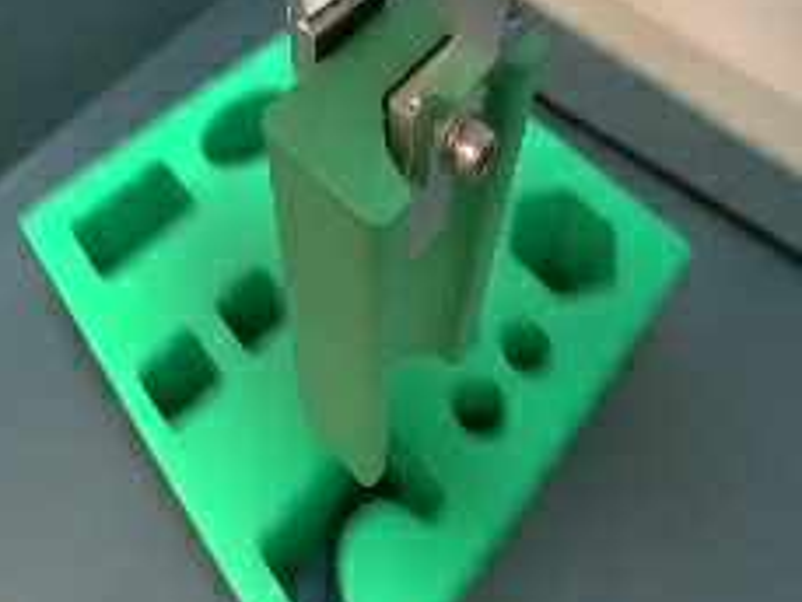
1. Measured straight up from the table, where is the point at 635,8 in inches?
8 inches
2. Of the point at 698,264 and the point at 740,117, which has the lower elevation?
the point at 698,264
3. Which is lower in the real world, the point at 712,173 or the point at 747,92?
the point at 712,173
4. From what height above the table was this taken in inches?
10 inches
